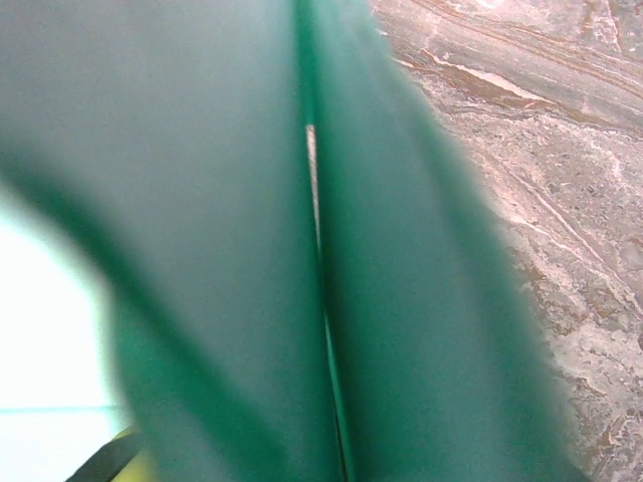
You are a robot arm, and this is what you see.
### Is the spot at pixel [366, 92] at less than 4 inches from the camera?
no

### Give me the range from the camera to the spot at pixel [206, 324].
7 inches

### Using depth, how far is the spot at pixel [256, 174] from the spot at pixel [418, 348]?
4 inches

